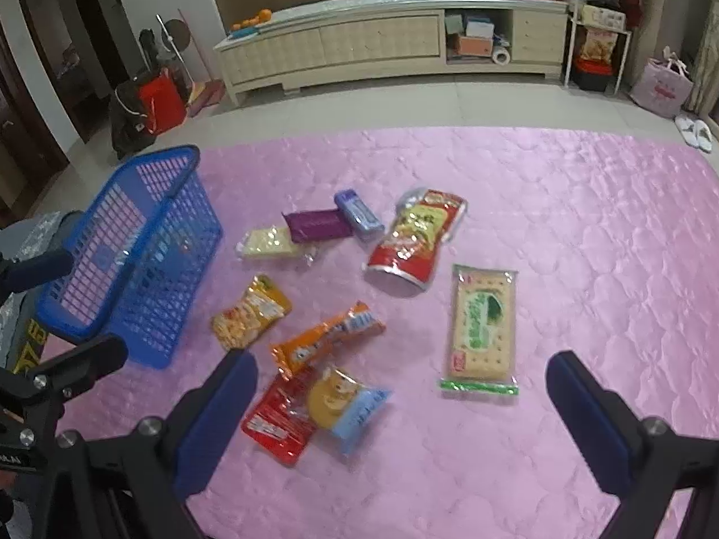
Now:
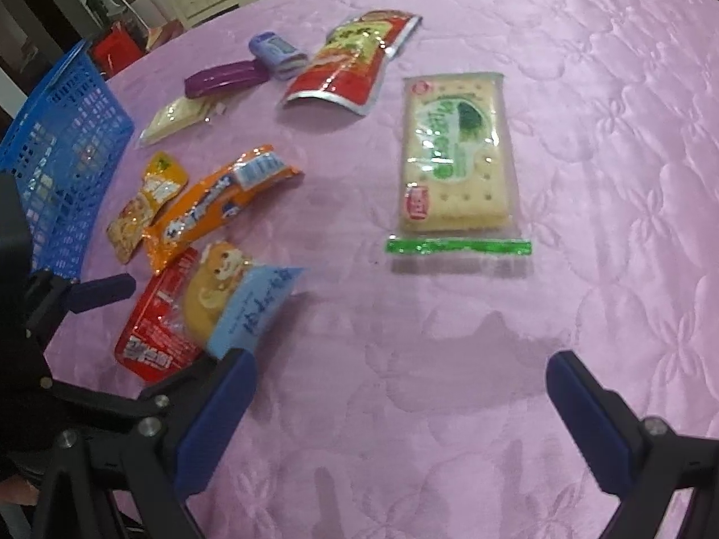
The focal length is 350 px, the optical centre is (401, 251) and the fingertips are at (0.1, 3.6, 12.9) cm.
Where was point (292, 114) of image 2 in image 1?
[374, 276]
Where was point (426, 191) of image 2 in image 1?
[464, 355]
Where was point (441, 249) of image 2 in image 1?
[469, 388]
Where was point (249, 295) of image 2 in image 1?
[362, 405]
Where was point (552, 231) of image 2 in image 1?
[531, 380]
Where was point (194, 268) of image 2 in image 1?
[312, 379]
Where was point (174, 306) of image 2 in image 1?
[290, 399]
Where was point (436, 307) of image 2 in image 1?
[464, 418]
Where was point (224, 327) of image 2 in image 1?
[345, 421]
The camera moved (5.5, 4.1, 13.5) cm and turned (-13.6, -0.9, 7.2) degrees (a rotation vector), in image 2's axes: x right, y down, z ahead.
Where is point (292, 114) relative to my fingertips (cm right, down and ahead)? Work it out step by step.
In image 1: (374, 276)
Lens distortion: too large to triangulate
Estimated depth: about 23.5 cm
Right of the camera: about -8.0 cm
Down from the camera: about -10.1 cm
Offset = (right, down, depth) - fingertips = (-8.0, -10.1, 23.5) - (0.1, 3.6, 12.9) = (-8.1, -13.7, 10.6) cm
Between the fingers? no
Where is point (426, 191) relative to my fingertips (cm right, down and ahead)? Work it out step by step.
In image 1: (464, 355)
Lens distortion: too large to triangulate
Estimated depth: about 17.2 cm
Right of the camera = (x - centre x) * depth / focal length = (426 - 401) * 17.2 / 350 = 1.2 cm
Down from the camera = (y - centre y) * depth / focal length = (191 - 251) * 17.2 / 350 = -2.9 cm
Offset = (right, down, depth) - fingertips = (1.2, -2.9, 17.2) - (0.1, 3.6, 12.9) = (1.1, -6.5, 4.3) cm
Between the fingers? no
